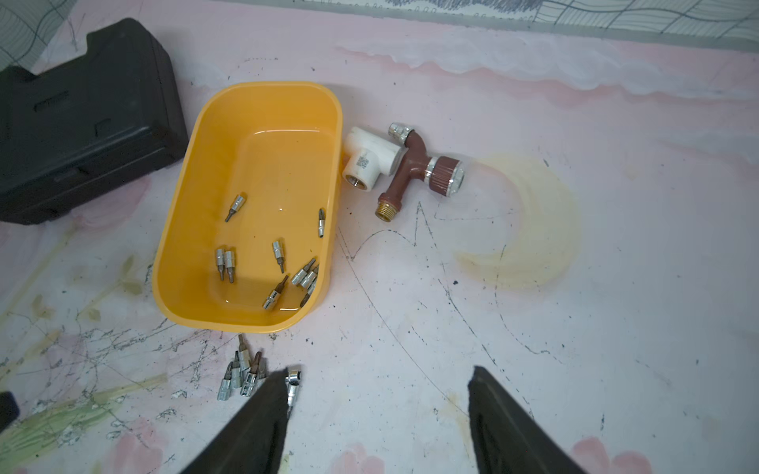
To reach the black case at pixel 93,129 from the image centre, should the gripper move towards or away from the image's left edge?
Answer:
Towards
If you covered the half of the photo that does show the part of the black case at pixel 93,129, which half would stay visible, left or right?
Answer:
Right
